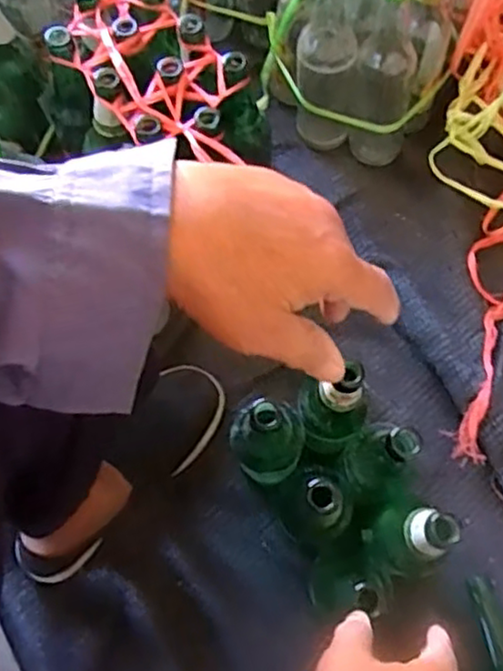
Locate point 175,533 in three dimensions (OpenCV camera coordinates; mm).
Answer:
(-81, 212, 770)

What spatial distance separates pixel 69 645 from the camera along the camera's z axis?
0.734 meters

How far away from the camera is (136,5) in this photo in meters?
0.681

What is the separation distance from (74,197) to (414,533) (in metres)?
0.411

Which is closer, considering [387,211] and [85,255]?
[85,255]

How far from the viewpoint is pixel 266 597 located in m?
0.746

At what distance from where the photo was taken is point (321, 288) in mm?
306

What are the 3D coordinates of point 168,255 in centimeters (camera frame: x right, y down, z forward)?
(-3.2, -3.2, 26.9)

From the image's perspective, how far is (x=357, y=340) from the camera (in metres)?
0.808

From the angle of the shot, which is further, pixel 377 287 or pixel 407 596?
pixel 407 596

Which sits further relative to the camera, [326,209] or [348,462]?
[348,462]

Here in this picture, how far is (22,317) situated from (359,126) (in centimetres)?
63.0

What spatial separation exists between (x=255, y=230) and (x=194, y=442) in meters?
0.510

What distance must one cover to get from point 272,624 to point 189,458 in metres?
0.187

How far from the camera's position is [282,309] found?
30.1 cm

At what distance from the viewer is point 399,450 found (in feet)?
1.777

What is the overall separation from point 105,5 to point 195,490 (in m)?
0.525

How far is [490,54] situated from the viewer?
818 mm

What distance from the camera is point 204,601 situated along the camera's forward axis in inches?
29.76

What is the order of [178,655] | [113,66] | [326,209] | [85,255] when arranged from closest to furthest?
[85,255] → [326,209] → [113,66] → [178,655]

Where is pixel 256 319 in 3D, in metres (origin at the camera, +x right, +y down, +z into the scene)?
(0.002, -0.008, 0.299)

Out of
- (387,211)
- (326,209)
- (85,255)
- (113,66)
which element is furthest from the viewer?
(387,211)

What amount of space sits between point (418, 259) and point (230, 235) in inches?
22.32
